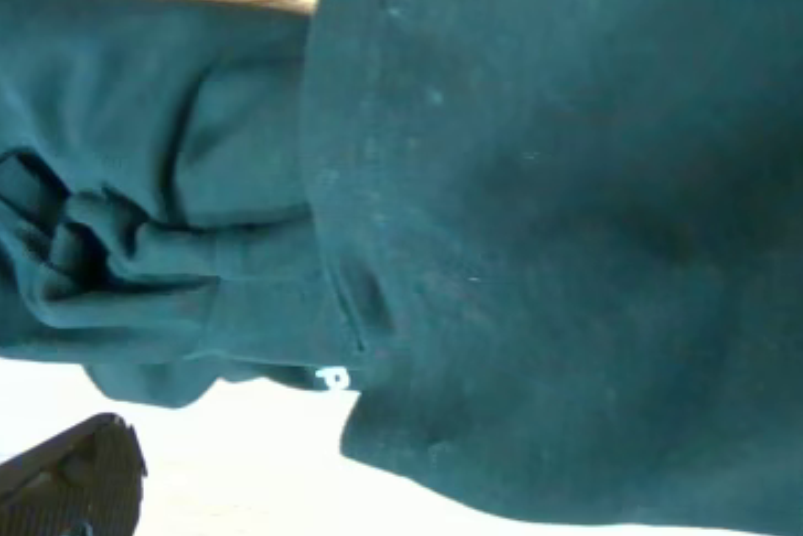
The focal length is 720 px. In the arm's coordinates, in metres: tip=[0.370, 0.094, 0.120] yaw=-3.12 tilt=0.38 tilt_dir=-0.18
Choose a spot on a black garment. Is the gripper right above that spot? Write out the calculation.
Black garment: pixel (704, 195)
Where the gripper would land: (618, 207)
Offset right in the image ≈ 0.020 m
Offset up in the image ≈ 0.004 m
Image right, in the arm's axes = (cos(yaw), sin(yaw)) = (cos(-3.12), sin(-3.12)) = (-1.000, -0.022)
Image up, in the arm's axes = (-sin(yaw), cos(yaw)) = (0.022, -1.000)
Move = offset right × image right + offset up × image up = 0.020 × (-1.000, -0.022) + 0.004 × (0.022, -1.000) = (-0.020, -0.004) m
Goal = tip + move = (0.370, 0.094) + (-0.020, -0.004) = (0.350, 0.090) m
Length of the move = √((-0.020)² + (-0.004)²) = 0.02040 m
Lined up (within 0.02 m)? 0.02040 ≥ 0.02, so no
